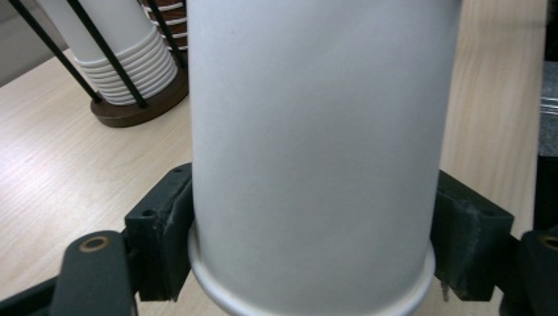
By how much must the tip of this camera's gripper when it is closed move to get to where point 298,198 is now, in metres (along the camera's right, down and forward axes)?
(-0.007, 0.001, -0.059)

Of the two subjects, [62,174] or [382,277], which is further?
[62,174]

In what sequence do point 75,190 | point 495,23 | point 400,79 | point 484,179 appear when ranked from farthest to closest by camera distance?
point 495,23 → point 75,190 → point 484,179 → point 400,79

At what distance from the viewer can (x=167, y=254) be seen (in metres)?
0.069

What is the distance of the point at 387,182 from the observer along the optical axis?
5.4 cm

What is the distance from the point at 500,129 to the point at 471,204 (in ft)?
0.433

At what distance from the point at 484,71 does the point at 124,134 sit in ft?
0.952

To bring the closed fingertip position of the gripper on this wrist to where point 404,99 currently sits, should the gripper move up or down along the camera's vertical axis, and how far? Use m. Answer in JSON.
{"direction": "up", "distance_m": 0.017}

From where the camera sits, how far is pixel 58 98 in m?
0.334

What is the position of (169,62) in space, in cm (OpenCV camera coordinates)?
(-10.2, -8.9, 26.6)

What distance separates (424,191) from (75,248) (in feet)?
0.249

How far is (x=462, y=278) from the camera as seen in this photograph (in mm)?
68

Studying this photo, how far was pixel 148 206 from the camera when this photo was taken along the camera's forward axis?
0.233 ft

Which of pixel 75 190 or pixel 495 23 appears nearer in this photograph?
pixel 75 190

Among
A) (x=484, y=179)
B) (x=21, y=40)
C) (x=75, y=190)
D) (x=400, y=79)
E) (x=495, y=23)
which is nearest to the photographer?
(x=400, y=79)

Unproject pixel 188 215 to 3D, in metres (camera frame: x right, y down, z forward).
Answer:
(-0.025, 0.016, 0.080)

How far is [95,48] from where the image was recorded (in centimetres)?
22.1

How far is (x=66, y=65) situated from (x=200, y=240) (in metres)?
0.260

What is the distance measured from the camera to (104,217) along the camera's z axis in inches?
7.40

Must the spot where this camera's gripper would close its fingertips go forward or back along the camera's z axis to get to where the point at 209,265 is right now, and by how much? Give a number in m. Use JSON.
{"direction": "back", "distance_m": 0.043}

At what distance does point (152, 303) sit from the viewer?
13.1 centimetres

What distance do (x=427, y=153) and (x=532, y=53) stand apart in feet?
0.746

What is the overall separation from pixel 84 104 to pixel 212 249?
1.043 ft

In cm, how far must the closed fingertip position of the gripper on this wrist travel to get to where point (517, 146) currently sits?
12.9

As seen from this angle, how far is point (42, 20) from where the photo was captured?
48.14 inches

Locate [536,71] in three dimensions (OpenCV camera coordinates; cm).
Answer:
(17.5, -5.8, 19.2)
